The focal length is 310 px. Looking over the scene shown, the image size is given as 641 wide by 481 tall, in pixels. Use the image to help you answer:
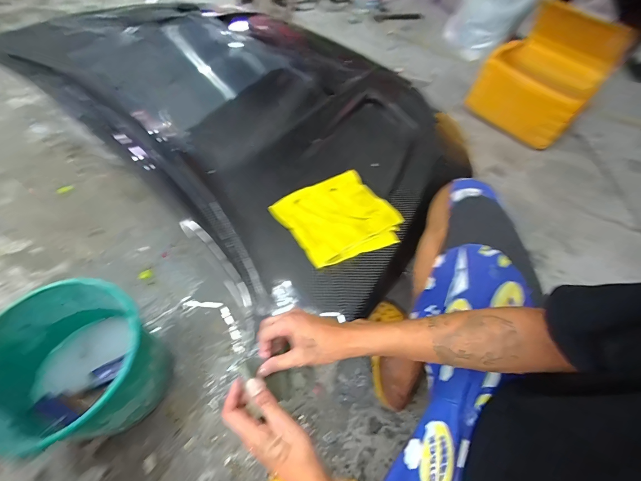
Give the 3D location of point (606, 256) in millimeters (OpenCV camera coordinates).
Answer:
(924, 50, 997)

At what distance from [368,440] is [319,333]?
17.78 inches

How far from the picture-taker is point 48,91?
85.6 cm

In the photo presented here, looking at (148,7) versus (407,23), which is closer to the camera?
(148,7)

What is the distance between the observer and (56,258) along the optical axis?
0.895 m

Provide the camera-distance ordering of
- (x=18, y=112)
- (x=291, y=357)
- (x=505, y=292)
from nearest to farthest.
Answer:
1. (x=291, y=357)
2. (x=505, y=292)
3. (x=18, y=112)

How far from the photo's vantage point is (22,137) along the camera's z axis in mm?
1130

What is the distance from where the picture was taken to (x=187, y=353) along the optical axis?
2.556ft

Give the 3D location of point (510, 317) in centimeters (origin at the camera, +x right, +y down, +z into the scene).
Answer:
(22.0, 9.0, 35.9)

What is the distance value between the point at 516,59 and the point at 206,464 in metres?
1.674

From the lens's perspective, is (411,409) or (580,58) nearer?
(411,409)

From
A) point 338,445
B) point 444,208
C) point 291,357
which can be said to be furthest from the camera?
point 338,445

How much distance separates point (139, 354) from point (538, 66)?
161.8 cm

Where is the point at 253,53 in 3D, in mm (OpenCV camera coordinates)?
(-243, -683, 1127)

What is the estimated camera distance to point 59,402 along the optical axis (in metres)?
0.589

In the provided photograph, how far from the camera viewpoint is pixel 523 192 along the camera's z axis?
1120 mm

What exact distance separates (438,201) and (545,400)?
0.335m

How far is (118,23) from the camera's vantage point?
1.288m

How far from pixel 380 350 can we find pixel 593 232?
1.080 meters

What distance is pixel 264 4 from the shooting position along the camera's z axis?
5.042 feet

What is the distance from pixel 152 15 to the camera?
127.4cm

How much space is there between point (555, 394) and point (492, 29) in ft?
5.920
